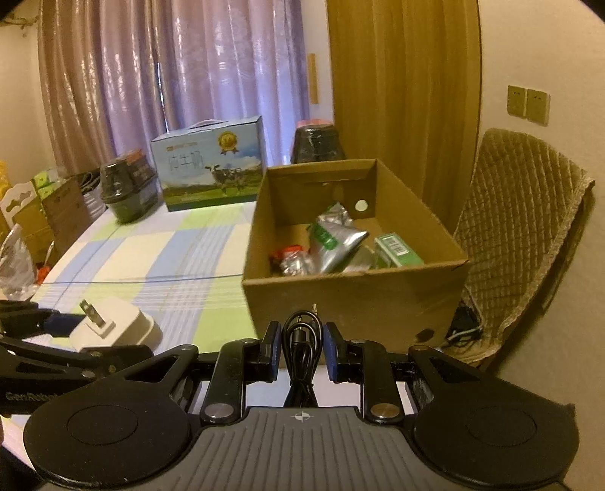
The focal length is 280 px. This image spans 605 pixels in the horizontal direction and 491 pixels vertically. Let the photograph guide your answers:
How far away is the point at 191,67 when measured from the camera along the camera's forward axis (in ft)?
4.000

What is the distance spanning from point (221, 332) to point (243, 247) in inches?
8.07

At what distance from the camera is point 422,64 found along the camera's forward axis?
2.071 feet

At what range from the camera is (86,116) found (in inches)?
49.39

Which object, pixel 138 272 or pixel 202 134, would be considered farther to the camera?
pixel 202 134

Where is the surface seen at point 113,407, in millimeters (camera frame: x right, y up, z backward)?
(-44, -34, -49)

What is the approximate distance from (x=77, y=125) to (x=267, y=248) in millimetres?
1953

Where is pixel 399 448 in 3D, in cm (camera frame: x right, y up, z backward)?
(1.9, -3.7, -4.5)

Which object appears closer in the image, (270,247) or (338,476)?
(338,476)

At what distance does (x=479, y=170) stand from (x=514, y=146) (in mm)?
165

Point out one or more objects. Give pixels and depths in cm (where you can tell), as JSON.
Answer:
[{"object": "quilted chair", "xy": [517, 233], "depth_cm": 56.9}, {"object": "open cardboard box", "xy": [351, 302], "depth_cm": 25.2}, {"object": "plug", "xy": [120, 321], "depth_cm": 16.0}, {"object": "coiled black cable", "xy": [302, 335]}, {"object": "green carton", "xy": [396, 249], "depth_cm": 32.6}, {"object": "blue milk gift box", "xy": [211, 165], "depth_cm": 63.2}]

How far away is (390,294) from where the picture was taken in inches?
9.78

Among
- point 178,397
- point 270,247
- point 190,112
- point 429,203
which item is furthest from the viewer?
point 190,112

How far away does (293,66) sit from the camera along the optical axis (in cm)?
125.4

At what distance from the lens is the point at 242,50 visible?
119.0cm

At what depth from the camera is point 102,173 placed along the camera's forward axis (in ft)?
1.908

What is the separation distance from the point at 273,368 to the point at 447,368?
0.191ft

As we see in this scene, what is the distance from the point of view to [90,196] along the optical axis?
51.56 inches
